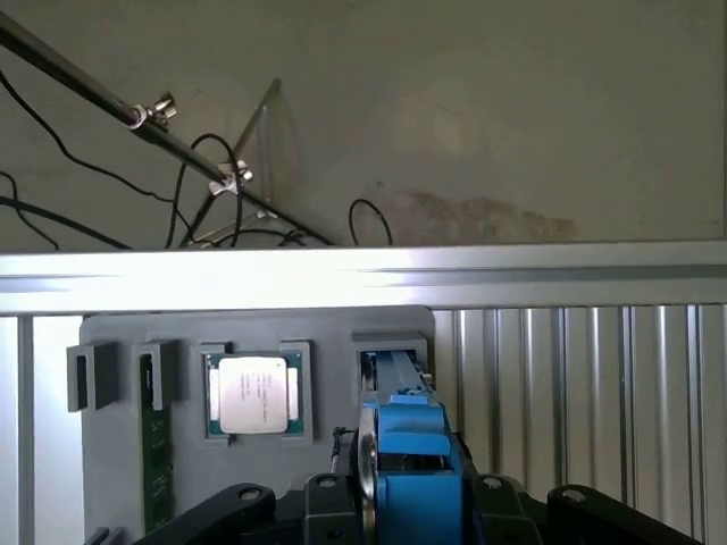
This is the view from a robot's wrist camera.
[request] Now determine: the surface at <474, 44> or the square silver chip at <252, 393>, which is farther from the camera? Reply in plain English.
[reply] Looking at the surface at <474, 44> and the square silver chip at <252, 393>, the one further back is the surface at <474, 44>.
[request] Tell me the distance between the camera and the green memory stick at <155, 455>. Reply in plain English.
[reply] Measured from the camera, the green memory stick at <155, 455> is 242 millimetres away.
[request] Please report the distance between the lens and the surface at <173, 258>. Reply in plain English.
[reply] From where the picture was taken, the surface at <173, 258> is about 268 millimetres away.
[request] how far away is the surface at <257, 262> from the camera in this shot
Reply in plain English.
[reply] From where the picture was taken, the surface at <257, 262> is about 267 millimetres away.
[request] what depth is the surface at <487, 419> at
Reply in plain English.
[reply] Measured from the camera, the surface at <487, 419> is 266 millimetres away.
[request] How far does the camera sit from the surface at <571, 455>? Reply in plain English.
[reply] The surface at <571, 455> lies at roughly 266 millimetres from the camera.
